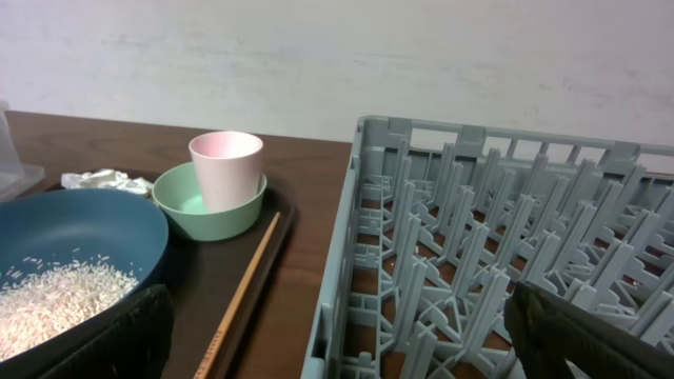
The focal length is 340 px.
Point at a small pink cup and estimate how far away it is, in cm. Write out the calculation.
Pixel: (218, 175)
Endpoints: (197, 176), (261, 159)
Span in pixels = sqrt((261 - 197)^2 + (176 - 159)^2) = 66 px
Physical span: about 6.7 cm
Depth = focal length * physical span / span in pixels = 340 * 6.7 / 66 = 34.5 cm
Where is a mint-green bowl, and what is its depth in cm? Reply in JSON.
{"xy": [200, 225], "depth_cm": 33.3}
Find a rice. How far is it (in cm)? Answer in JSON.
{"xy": [59, 296], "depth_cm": 28.0}
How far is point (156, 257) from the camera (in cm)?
29.6
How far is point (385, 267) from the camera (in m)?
0.327
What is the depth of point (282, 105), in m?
0.591
